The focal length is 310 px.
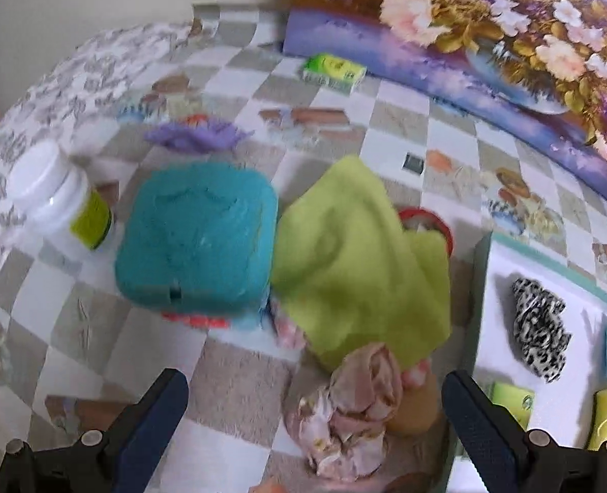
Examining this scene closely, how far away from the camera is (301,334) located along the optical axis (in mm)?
195

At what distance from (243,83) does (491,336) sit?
37.8cm

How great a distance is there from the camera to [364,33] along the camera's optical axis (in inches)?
13.03

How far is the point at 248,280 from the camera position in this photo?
0.141 metres

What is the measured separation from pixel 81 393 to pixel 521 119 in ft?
1.900

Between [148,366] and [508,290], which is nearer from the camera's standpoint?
[148,366]

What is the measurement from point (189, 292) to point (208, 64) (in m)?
0.364

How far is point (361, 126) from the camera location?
0.316m

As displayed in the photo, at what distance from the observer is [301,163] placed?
0.934 feet

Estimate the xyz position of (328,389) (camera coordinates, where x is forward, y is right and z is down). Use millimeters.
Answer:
(172, 15, 85)

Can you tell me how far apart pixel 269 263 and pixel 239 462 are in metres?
0.139

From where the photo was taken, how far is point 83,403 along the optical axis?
0.173 meters

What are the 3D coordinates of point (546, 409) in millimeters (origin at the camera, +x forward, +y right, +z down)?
(190, 222, 140)

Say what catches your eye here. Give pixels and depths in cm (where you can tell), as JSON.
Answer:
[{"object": "teal box", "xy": [200, 240], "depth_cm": 14.4}, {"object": "white jar", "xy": [58, 197], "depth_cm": 16.2}, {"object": "green tissue pack", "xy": [335, 70], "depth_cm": 33.0}, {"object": "pink floral cloth", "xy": [355, 423], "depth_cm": 16.4}, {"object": "flower painting", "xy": [492, 37]}, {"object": "lime-green cloth", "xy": [355, 255], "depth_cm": 18.8}]

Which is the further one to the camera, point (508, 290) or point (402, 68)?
point (402, 68)

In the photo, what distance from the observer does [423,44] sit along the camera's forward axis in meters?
0.318

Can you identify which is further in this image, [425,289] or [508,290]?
[508,290]

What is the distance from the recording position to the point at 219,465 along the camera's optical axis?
167 mm
